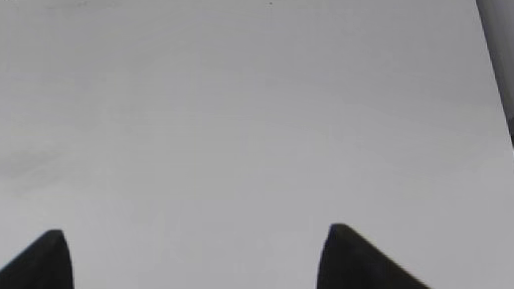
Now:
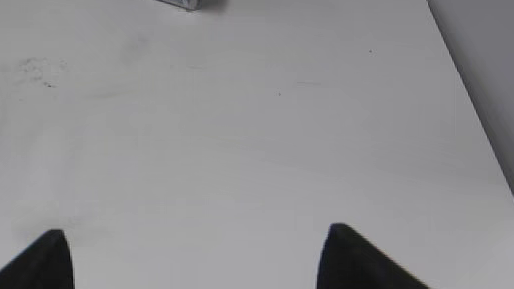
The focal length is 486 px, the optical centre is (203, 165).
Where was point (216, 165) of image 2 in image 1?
[199, 88]
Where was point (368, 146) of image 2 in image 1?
[363, 64]
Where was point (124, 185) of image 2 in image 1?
[101, 112]
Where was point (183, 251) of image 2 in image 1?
[165, 185]
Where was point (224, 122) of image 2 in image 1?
[208, 37]
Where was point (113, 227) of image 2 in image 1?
[92, 160]
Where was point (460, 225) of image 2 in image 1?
[450, 153]
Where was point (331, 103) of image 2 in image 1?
[327, 13]
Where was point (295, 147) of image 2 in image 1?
[285, 66]
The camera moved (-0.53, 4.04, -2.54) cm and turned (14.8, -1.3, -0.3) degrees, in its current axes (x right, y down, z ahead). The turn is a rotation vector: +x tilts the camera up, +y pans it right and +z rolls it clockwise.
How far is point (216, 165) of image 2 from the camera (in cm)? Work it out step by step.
Match in image 1: (199, 88)
Lens distortion: small
Without the rotation = (199, 88) rotated by (-14.8, 1.3, 0.3) degrees = (210, 214)
Shift in y = 214 - 165 = 49 px
Pixels from centre = 214 - 165 = 49 px
Depth = (focal length · move down - pixels from centre · move ahead) / shift = (486 · 4.04 - 49 · (-2.54)) / 49 = (1963.44 - (-124.46)) / 49 = 2087.9 / 49 = 42.6 cm
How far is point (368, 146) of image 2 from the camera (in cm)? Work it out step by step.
Match in image 1: (363, 64)
Lens distortion: small
Without the rotation = (363, 64) rotated by (-14.8, 1.3, 0.3) degrees = (372, 192)
Shift in y = 192 - 146 = 46 px
Pixels from centre = 192 - 165 = 27 px
Depth = (focal length · move down - pixels from centre · move ahead) / shift = (486 · 4.04 - 27 · (-2.54)) / 46 = (1963.44 - (-68.58)) / 46 = 2032.02 / 46 = 44.2 cm
